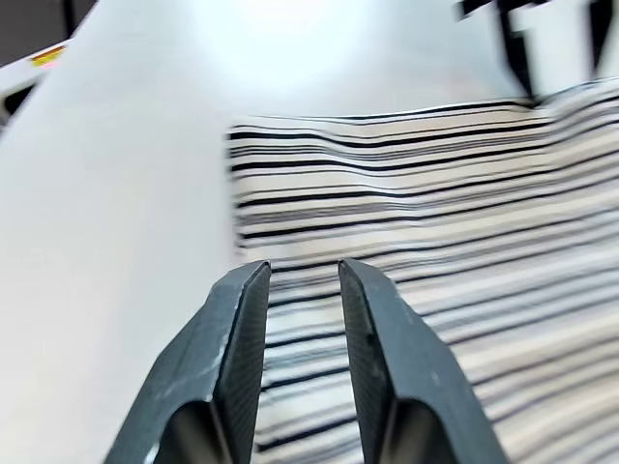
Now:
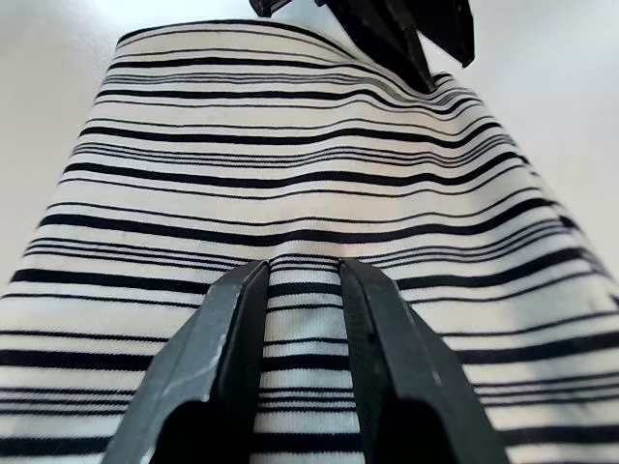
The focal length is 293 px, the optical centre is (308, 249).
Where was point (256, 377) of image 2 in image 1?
on the gripper
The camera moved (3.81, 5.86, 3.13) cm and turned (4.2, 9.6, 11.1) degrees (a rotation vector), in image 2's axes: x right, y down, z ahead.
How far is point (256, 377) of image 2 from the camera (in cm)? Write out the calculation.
In image 1: it moves with the camera, so can't triangulate
Depth by eye ≈ 7.4 cm
